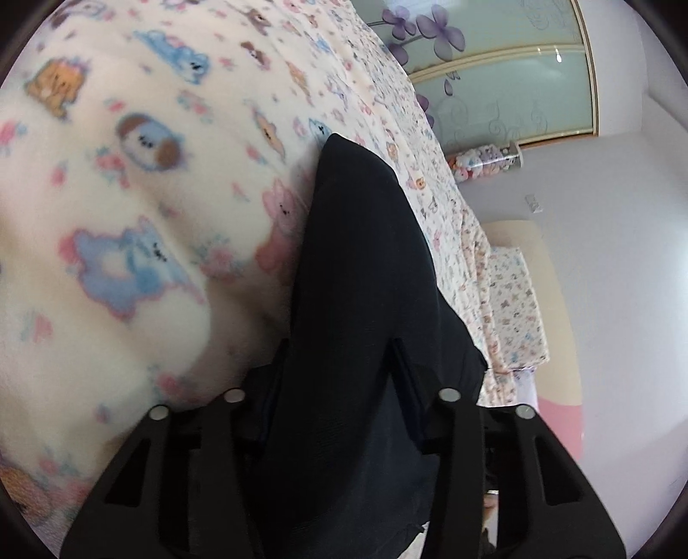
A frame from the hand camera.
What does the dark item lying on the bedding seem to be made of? Soft fabric
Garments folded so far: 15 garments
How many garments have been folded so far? So far, 15 garments have been folded.
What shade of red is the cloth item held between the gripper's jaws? The cloth item between the jaws is black, not red.
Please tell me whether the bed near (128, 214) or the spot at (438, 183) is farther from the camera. the spot at (438, 183)
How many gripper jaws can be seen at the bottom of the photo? Two gripper jaws can be seen.
